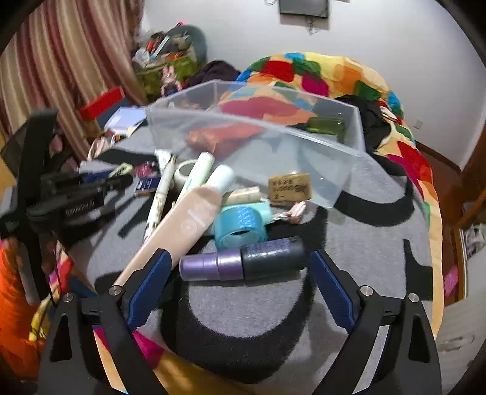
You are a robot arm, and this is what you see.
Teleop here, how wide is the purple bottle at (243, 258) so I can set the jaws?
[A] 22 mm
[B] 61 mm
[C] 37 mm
A
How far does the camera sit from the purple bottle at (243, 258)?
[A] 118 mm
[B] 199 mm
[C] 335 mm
A
